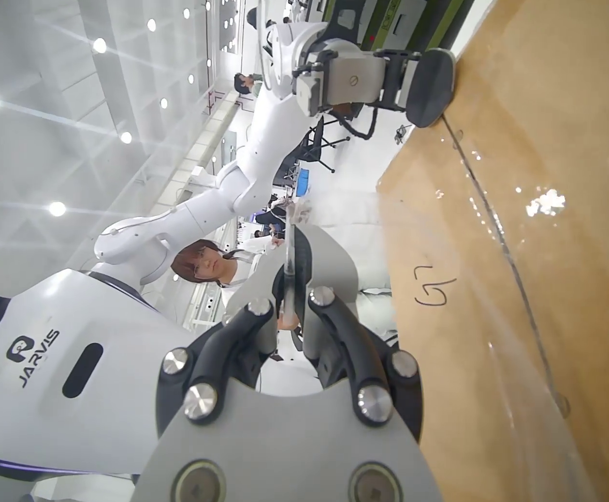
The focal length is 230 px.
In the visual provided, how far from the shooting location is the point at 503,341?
11.6cm

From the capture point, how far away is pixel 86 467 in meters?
0.27

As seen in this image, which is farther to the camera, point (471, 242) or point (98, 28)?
point (98, 28)

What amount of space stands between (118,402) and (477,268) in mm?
437

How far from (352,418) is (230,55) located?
23.269 ft

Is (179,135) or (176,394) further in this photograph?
(179,135)

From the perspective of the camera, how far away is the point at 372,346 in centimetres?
7.0

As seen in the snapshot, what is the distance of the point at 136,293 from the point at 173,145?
607.3cm

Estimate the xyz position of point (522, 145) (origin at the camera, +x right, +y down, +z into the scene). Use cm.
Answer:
(11.7, -5.6, 11.6)

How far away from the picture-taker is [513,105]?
0.12m

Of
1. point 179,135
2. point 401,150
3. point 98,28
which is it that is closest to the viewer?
point 401,150

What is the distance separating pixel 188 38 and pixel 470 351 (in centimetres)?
695.2

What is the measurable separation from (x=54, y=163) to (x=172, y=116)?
2711 mm

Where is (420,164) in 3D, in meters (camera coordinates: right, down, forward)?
(0.106, -0.080, 0.209)

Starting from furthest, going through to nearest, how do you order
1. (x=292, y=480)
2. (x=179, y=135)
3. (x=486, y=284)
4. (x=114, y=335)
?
(x=179, y=135), (x=114, y=335), (x=486, y=284), (x=292, y=480)

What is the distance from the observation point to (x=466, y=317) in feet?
0.46

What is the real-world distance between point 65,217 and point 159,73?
327.5 cm

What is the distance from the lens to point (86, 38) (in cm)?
276.3

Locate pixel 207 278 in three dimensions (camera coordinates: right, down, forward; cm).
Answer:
(-42.8, 11.9, 99.9)

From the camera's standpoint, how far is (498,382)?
0.12m

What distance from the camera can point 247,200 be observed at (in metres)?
0.49

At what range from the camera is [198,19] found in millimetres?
4590
